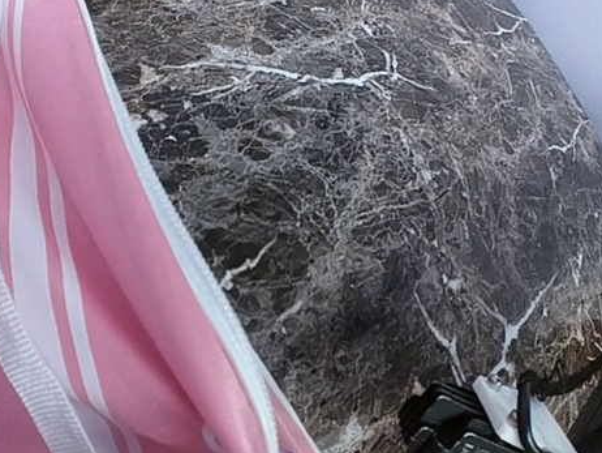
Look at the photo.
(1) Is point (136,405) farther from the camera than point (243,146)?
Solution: no
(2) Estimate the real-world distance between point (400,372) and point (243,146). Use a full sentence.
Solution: Point (400,372) and point (243,146) are 16 cm apart.
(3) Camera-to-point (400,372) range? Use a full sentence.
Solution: Seen from the camera, point (400,372) lies at a depth of 25 cm.
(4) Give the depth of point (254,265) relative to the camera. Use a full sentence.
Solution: In camera coordinates, point (254,265) has a depth of 23 cm.
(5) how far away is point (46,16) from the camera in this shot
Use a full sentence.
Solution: In camera coordinates, point (46,16) has a depth of 14 cm.
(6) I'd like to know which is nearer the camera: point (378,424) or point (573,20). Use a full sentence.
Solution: Out of point (378,424) and point (573,20), closest to the camera is point (378,424).
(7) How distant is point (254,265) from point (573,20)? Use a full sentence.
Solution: The vector from point (573,20) to point (254,265) has a length of 66 cm.
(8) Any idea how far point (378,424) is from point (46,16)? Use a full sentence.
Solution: Between point (378,424) and point (46,16), the distance is 25 cm.
